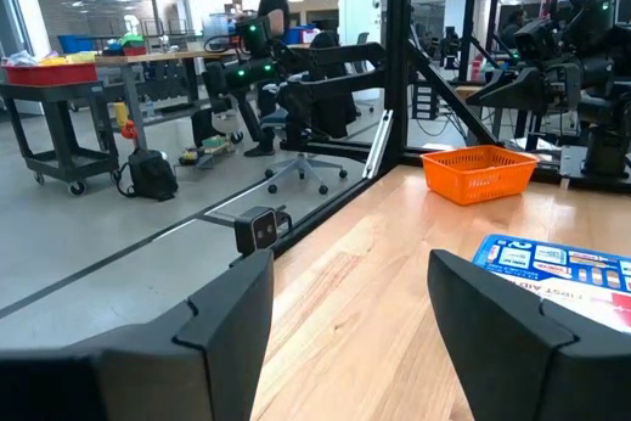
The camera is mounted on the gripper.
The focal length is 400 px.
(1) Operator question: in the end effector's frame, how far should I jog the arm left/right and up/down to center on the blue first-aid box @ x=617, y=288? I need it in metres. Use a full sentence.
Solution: To line the gripper up with the blue first-aid box @ x=617, y=288 in its own frame, it should move 0.23 metres right and 0.12 metres down.
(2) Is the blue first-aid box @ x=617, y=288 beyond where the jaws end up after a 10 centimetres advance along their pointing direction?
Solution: Yes
